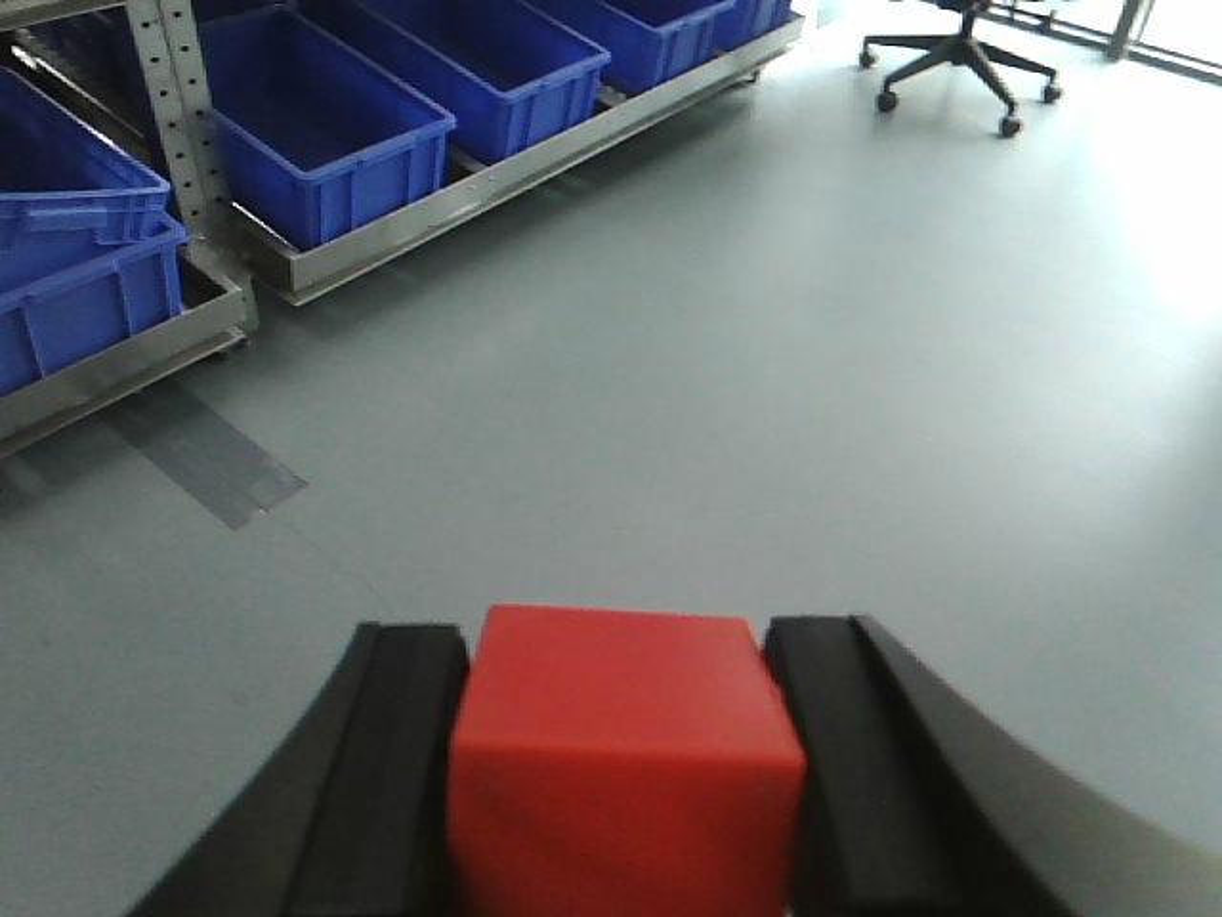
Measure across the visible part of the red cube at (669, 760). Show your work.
True size: about 3.6 cm
Opposite edges: (449, 760), (806, 760)
Size in the image = 806 - 449 = 357 px
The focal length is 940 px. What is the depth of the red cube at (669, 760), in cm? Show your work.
Depth = focal length * true size / size in the image = 940 * 3.6 / 357 = 9.5 cm
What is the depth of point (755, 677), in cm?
10.8
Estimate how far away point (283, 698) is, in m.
1.22
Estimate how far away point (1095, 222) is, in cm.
238.2
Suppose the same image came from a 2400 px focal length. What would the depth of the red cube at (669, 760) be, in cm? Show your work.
Depth = focal length * true size / size in the image = 2400 * 3.6 / 357 = 24.2 cm
